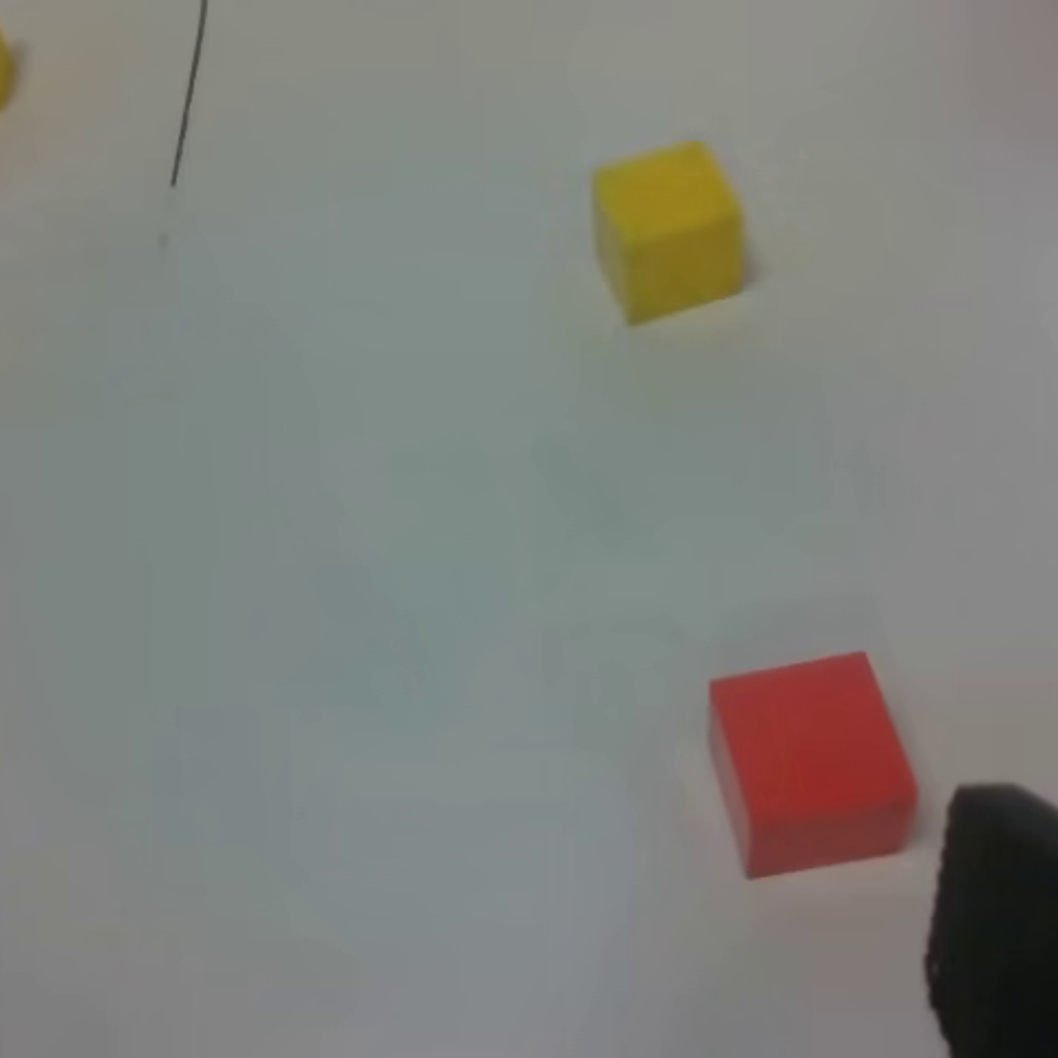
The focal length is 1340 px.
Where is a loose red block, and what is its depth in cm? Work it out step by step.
Position in the image: (810, 761)
Edges: (794, 665), (833, 862)
Size in the image = √((833 − 794)² + (862 − 665)²) = 201 px
Real size ≈ 4.7 cm
Distance from the camera = focal length × real size ÷ size in the image = 1340 × 4.7 ÷ 201 = 31.3 cm
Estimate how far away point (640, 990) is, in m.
0.315
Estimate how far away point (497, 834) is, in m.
0.344
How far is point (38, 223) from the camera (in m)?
0.517
